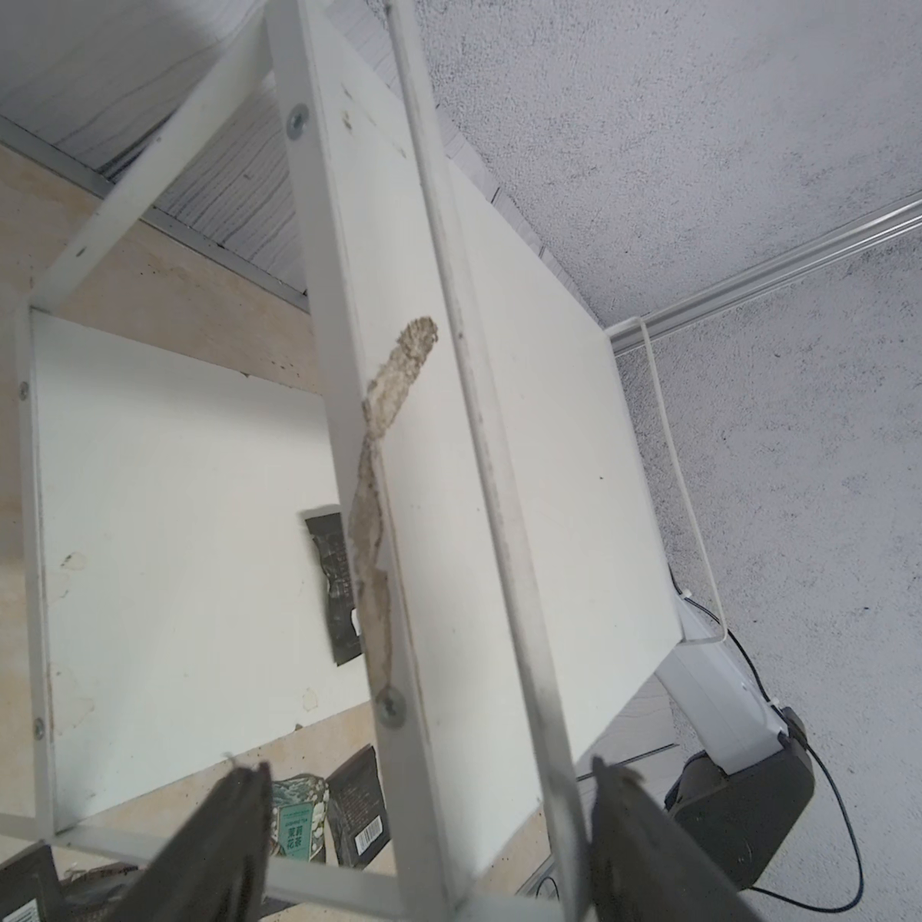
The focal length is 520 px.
1. Does the direction the gripper faces take it within 18 mm of the frayed strip at (366, 520)? Answer yes or no.
No
